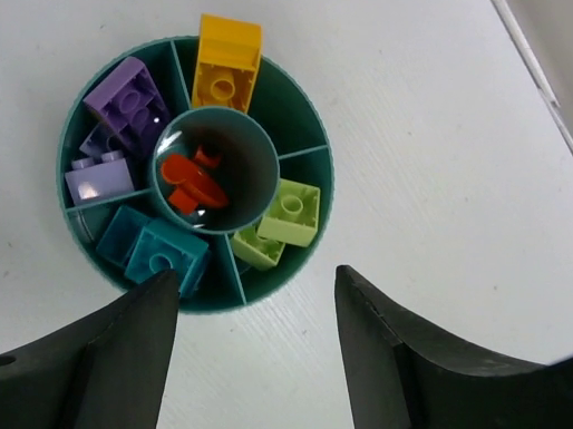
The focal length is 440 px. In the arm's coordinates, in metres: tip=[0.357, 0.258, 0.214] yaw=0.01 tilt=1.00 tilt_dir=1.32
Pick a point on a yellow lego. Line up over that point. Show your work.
Yellow lego: at (231, 44)
Going straight down, the gripper lands at: (200, 269)
Error right in the image ≈ 0.010 m
Error up in the image ≈ 0.114 m
Image right, in the arm's axes = (cos(yaw), sin(yaw)) = (cos(0.01), sin(0.01)) = (1.000, 0.010)
Image up, in the arm's axes = (-sin(yaw), cos(yaw)) = (-0.010, 1.000)
Move = error right * image right + error up * image up = 0.010 * (1.000, 0.010) + 0.114 * (-0.010, 1.000) = (0.009, 0.114) m
Target = tip + move = (0.357, 0.258) + (0.009, 0.114) = (0.366, 0.372) m
Length of the move = sqrt(0.009^2 + 0.114^2) = 0.114 m
Already lined up (within 0.02 m)? 0.114 >= 0.02, so no
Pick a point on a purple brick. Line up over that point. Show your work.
Purple brick: at (127, 103)
Going straight down, the gripper lands at: (200, 269)
Error right in the image ≈ -0.038 m
Error up in the image ≈ 0.084 m
Image right, in the arm's axes = (cos(yaw), sin(yaw)) = (cos(0.01), sin(0.01)) = (1.000, 0.010)
Image up, in the arm's axes = (-sin(yaw), cos(yaw)) = (-0.010, 1.000)
Move = error right * image right + error up * image up = -0.038 * (1.000, 0.010) + 0.084 * (-0.010, 1.000) = (-0.039, 0.084) m
Target = tip + move = (0.357, 0.258) + (-0.039, 0.084) = (0.318, 0.342) m
Length of the move = sqrt((-0.039)^2 + 0.084^2) = 0.093 m
Already lined up (within 0.02 m)? 0.093 >= 0.02, so no
